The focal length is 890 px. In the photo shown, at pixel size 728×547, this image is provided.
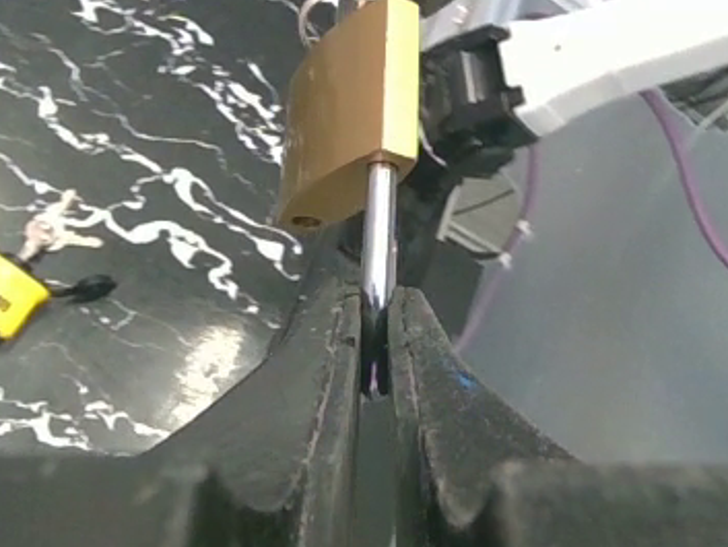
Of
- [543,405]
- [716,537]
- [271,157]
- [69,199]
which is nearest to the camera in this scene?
[716,537]

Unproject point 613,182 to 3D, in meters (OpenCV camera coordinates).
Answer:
(0.227, -0.083, 0.799)

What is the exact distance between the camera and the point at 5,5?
0.588 m

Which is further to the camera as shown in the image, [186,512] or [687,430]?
[687,430]

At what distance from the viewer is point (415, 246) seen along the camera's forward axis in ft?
2.200

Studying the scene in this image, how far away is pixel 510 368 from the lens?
685 mm

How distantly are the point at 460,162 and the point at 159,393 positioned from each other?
0.807ft

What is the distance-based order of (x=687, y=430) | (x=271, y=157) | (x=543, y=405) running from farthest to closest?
(x=687, y=430)
(x=543, y=405)
(x=271, y=157)

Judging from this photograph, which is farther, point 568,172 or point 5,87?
point 568,172

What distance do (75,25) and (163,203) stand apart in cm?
14.0

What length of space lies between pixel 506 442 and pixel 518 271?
0.647 meters

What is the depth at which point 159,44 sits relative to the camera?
2.073 feet

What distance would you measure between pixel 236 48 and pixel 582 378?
1.225ft

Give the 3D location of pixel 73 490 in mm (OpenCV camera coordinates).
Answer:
(-11, 8, 34)

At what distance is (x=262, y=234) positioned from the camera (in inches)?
24.59

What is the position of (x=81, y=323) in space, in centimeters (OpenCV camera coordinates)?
(-17.1, 2.9, 55.1)

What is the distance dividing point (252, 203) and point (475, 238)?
185mm

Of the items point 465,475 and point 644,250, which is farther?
point 644,250

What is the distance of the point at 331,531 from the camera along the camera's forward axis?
0.069 meters

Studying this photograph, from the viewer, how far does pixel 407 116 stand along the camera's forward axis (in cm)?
14.4

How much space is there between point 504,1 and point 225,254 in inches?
14.94

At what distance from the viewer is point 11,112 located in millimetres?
569

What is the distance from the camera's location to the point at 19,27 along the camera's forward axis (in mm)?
587
